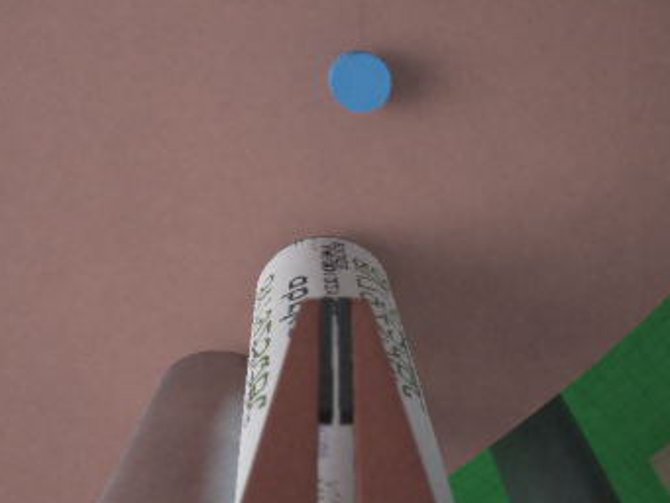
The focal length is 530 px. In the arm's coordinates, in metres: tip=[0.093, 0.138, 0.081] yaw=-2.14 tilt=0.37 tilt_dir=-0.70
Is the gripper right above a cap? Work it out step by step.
Cap: at (360, 81)
Spot straight below the gripper: (315, 154)
Error right in the image ≈ 0.014 m
Error up in the image ≈ 0.028 m
Image right, in the arm's axes = (cos(yaw), sin(yaw)) = (cos(-2.14), sin(-2.14)) = (-0.539, -0.842)
Image up, in the arm's axes = (-sin(yaw), cos(yaw)) = (0.842, -0.539)
Move = error right × image right + error up × image up = 0.014 × (-0.539, -0.842) + 0.028 × (0.842, -0.539) = (0.016, -0.027) m
New position = tip + move = (0.093, 0.138) + (0.016, -0.027) = (0.109, 0.111) m
Length of the move = √(0.016² + (-0.027)²) = 0.031 m
Lined up (within 0.02 m)? 0.031 ≥ 0.02, so no
